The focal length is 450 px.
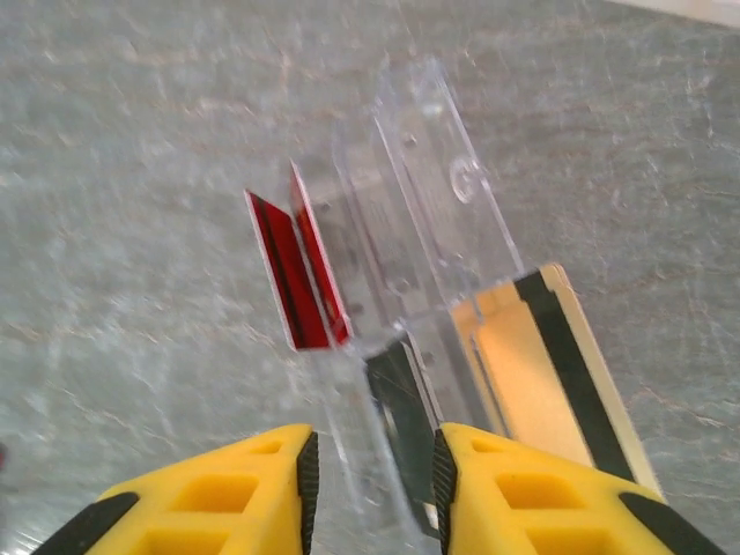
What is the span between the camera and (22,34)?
1.042 ft

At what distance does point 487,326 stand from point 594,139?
0.586 feet

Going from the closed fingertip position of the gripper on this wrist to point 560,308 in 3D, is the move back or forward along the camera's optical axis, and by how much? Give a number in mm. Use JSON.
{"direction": "forward", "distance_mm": 62}

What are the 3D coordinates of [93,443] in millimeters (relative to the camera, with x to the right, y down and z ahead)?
(-163, 98, 259)

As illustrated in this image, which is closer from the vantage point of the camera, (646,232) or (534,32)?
(646,232)

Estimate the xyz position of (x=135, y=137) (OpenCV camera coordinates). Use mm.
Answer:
(-159, -91, 298)

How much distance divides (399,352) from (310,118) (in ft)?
0.579

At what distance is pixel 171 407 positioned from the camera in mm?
262

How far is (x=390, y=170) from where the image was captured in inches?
8.63

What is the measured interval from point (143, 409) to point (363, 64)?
25.8 centimetres

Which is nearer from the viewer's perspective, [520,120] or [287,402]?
[287,402]

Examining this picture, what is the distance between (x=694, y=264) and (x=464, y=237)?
0.545ft

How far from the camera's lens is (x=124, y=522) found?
0.057m

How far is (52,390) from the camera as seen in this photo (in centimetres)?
26.6

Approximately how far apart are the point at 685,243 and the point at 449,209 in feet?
0.549

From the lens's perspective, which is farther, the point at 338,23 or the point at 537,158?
the point at 338,23

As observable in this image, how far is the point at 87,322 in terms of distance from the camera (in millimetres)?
274

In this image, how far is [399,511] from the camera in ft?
0.803

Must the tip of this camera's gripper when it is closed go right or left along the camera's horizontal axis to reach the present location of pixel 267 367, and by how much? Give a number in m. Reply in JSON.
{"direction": "left", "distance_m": 0.063}

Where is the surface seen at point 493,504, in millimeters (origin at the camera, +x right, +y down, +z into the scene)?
(16, 31, 61)

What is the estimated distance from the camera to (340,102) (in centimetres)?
29.8

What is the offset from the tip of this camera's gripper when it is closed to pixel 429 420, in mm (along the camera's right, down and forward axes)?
(22, 24, 89)

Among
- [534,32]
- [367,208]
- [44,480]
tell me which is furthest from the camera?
[534,32]

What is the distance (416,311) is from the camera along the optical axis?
207 mm

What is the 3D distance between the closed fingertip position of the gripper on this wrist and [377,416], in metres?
0.168

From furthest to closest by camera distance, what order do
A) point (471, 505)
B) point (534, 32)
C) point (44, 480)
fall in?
point (534, 32)
point (44, 480)
point (471, 505)

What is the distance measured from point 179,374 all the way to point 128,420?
0.039 meters
